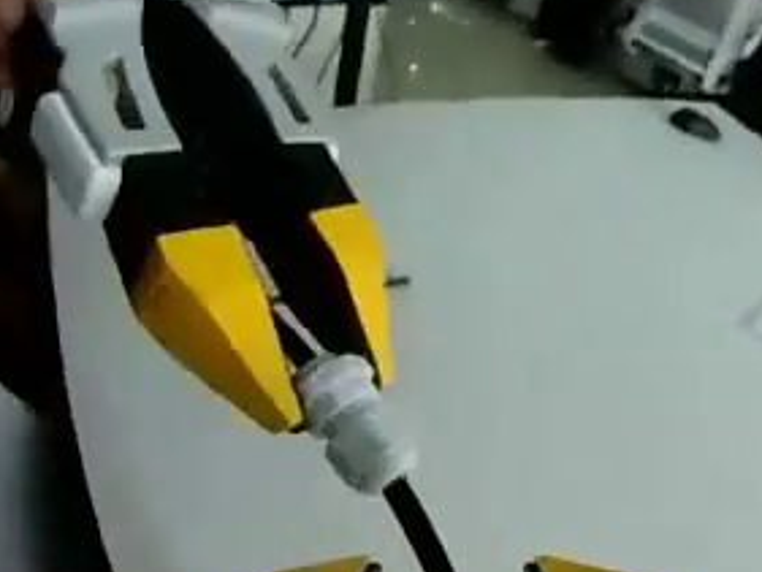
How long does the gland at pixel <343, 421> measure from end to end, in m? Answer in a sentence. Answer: The object referred to as the gland at pixel <343, 421> is roughly 0.03 metres long.
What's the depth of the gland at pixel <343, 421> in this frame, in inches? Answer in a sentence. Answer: From where the picture was taken, the gland at pixel <343, 421> is about 5 inches away.
